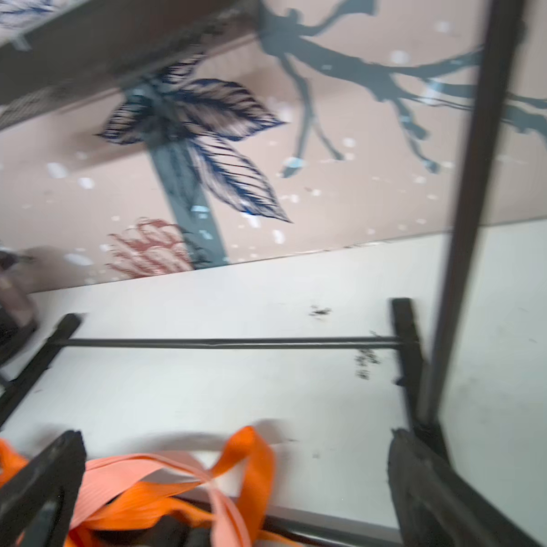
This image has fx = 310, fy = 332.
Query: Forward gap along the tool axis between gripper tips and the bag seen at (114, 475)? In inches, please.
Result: 4.8 inches
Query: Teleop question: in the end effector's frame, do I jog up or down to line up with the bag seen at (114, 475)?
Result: down
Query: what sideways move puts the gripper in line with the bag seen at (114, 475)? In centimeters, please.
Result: left by 11.9 centimeters
